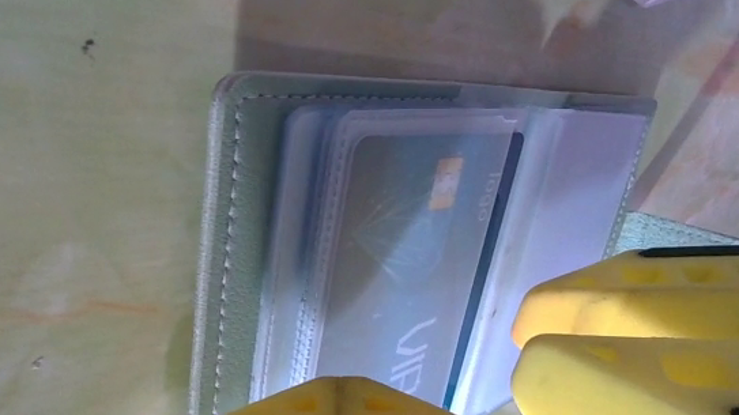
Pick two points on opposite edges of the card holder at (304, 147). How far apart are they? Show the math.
True size ≈ 7.1 cm
Edges: (411, 386), (433, 82)
Size in pixels = √((433 - 411)² + (386 - 82)²) = 305 px
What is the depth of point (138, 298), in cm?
8.6
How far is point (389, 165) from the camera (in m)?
0.095
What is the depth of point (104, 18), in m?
0.069
